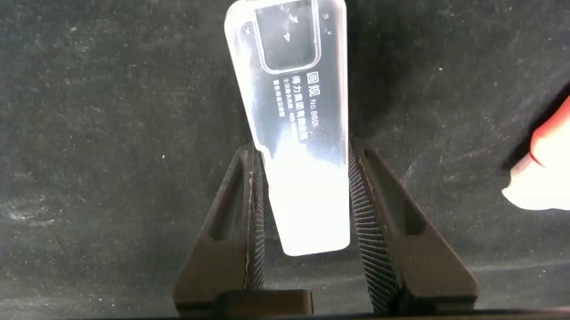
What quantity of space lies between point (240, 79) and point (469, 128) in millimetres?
99

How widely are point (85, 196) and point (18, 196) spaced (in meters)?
0.027

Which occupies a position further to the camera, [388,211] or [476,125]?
[476,125]

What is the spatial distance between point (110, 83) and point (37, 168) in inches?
2.10

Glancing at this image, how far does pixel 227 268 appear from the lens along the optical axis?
0.070 meters

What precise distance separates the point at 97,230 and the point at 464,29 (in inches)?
6.88

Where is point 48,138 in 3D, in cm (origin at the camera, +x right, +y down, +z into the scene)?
(-8.7, -0.8, 10.7)

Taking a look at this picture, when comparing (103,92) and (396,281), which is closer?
(396,281)

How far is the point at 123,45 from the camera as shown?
9.0cm

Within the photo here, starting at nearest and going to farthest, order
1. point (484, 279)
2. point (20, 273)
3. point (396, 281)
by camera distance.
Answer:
point (396, 281) < point (20, 273) < point (484, 279)

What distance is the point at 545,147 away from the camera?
12.3 centimetres

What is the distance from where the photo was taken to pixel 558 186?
0.125 metres

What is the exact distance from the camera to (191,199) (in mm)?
131

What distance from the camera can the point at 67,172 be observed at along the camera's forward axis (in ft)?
0.384

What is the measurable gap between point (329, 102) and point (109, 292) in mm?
170

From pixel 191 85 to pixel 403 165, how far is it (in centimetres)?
9.6

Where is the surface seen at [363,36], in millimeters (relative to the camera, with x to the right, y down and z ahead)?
(28, -41, 96)

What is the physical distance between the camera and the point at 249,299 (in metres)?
0.060

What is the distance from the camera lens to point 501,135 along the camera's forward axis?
4.98 inches

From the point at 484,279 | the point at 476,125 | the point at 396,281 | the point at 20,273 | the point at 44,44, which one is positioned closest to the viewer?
the point at 396,281

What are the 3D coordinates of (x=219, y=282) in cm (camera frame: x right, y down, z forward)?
(-1.4, 2.9, 6.7)

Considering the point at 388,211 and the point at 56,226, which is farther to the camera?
the point at 56,226

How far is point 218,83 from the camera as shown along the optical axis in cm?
10.0
